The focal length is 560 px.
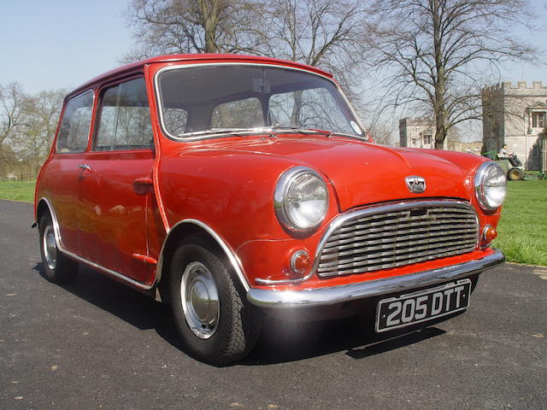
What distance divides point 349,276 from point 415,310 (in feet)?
1.42

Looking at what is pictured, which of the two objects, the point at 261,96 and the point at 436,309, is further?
the point at 261,96

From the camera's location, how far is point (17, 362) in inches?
120

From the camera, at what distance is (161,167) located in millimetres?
3270

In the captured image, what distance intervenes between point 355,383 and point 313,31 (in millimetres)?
20100

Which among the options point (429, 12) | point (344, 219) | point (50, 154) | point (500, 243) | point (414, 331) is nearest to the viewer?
point (344, 219)

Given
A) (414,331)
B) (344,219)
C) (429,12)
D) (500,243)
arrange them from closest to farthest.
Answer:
(344,219)
(414,331)
(500,243)
(429,12)

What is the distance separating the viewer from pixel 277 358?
9.92 ft

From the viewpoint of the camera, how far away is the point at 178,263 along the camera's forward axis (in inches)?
121

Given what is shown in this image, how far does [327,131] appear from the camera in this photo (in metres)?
3.92

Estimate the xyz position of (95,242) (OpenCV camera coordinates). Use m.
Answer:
(-1.27, 0.26, 3.95)

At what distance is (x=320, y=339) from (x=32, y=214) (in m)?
10.5

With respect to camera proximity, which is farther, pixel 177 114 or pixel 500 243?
pixel 500 243

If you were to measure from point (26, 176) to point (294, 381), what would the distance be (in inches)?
2204

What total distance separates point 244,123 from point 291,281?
1.49 m

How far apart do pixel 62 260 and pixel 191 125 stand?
2.06 m

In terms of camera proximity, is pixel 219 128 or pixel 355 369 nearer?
pixel 355 369

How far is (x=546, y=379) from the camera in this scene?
8.80 ft

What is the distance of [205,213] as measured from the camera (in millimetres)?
2824

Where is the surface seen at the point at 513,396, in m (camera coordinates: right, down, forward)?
(1.07, 0.86, 2.49)

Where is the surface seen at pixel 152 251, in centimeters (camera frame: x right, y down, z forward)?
(-72, 28, 329)

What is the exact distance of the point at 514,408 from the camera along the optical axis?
238 cm

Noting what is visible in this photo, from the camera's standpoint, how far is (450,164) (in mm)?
3234
